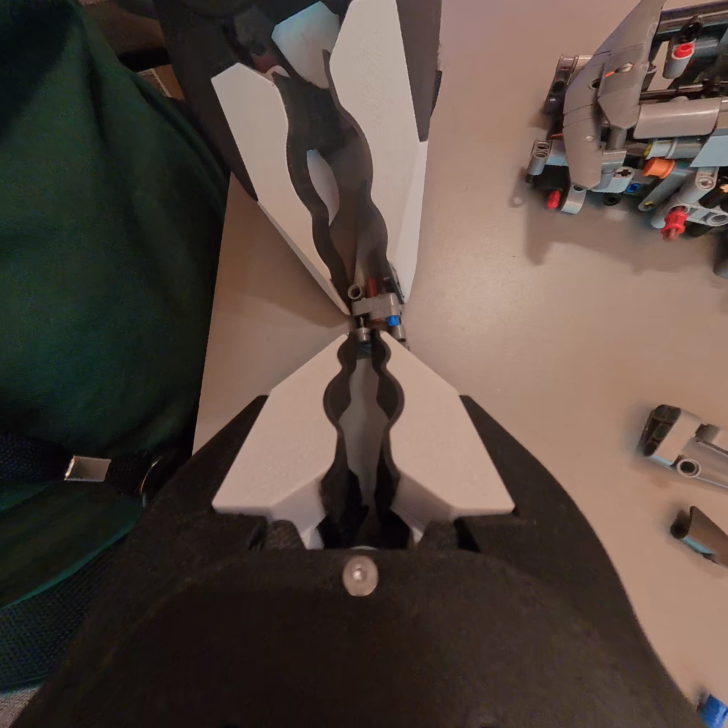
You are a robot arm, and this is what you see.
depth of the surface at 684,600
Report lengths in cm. 11.8 centimeters
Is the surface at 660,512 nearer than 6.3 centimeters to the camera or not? No
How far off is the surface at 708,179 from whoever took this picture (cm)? 12.8 centimeters
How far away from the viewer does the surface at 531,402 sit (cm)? 14.2 centimeters
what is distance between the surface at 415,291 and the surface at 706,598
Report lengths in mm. 171 millimeters
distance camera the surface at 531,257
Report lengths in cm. 15.8 centimeters
